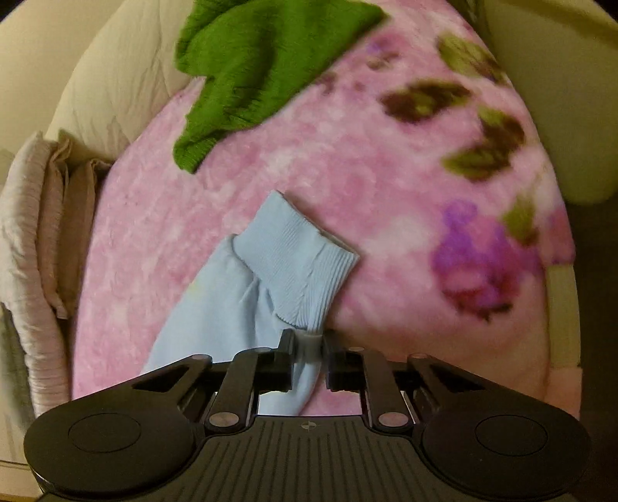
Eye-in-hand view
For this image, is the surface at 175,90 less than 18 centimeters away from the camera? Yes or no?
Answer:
No
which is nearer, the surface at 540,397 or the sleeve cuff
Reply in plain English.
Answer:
When the surface at 540,397 and the sleeve cuff are compared by distance to the camera, the closer is the surface at 540,397.
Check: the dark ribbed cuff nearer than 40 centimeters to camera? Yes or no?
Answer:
I don't see a dark ribbed cuff.
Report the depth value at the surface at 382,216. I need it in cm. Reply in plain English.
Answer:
Relative to the camera, the surface at 382,216 sits at a depth of 15.5 centimeters.
